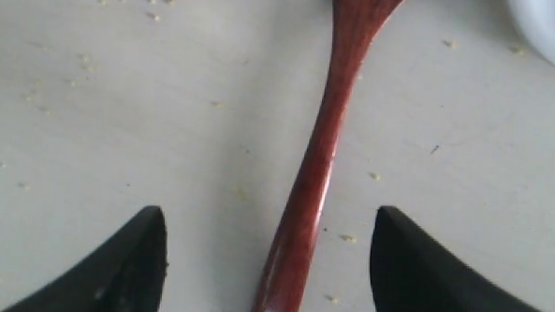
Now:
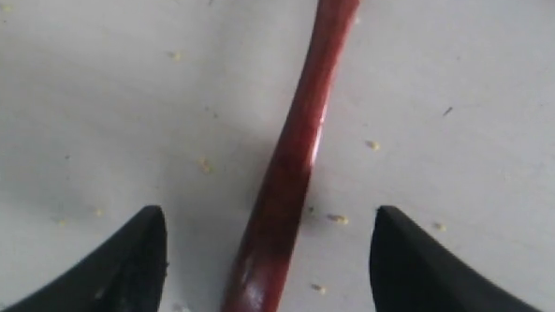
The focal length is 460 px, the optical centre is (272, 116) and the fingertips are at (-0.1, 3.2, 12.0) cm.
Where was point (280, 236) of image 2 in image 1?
[299, 249]
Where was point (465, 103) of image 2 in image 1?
[449, 142]
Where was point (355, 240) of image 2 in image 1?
[361, 256]
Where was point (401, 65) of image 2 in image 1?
[396, 112]
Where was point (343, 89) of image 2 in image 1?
[350, 130]
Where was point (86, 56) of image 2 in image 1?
[148, 105]
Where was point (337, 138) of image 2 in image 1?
[346, 170]
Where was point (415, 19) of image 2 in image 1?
[406, 76]
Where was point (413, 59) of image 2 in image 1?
[405, 107]
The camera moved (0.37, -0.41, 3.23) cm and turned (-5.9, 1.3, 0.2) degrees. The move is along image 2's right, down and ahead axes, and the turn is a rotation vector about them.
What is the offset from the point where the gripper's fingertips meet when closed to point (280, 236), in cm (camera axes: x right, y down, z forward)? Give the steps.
Match in image 1: (299, 249)
Lens distortion: small
Corrected for the turn = (299, 249) rotated by (5.9, -1.3, -0.2) degrees = (288, 199)
Shift in y = 199 − 236 = -37 px
Pixels from centre = 199 − 116 = 83 px
Depth = (focal length × move down − pixels from centre × move ahead) / shift = (460 × (-0.41) − 83 × 3.23) / (-37) = (-188.6 − 268.09) / (-37) = -456.69 / (-37) = 12.3 cm
Right of the camera = (x − centre x) × depth / focal length = (280 − 272) × 12.3 / 460 = 0.2 cm
Down from the camera = (y − centre y) × depth / focal length = (236 − 116) × 12.3 / 460 = 3.2 cm
From the fingertips = (right, down, depth) − fingertips = (0.2, 3.2, 12.3) − (-0.1, 3.2, 12.0) = (0.3, 0.0, 0.3) cm
Would closing now pinch that exact spot? yes
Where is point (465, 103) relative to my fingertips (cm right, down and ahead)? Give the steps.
Match in image 1: (449, 142)
Lens distortion: small
Corrected for the turn = (449, 142) rotated by (5.9, -1.3, -0.2) degrees = (437, 94)
Shift in x = 437 − 465 = -28 px
Pixels from centre = 437 − 272 = 165 px
Depth = (focal length × move right − pixels from centre × move ahead) / shift = (460 × 0.37 − 165 × 3.23) / (-28) = (170.2 − 532.95) / (-28) = -362.75 / (-28) = 13.0 cm
Right of the camera = (x − centre x) × depth / focal length = (465 − 272) × 13.0 / 460 = 5.5 cm
Down from the camera = (y − centre y) × depth / focal length = (103 − 116) × 13.0 / 460 = -0.4 cm
From the fingertips = (right, down, depth) − fingertips = (5.5, -0.4, 13.0) − (-0.1, 3.2, 12.0) = (5.6, -3.6, 1.0) cm
Would closing now pinch that exact spot? no
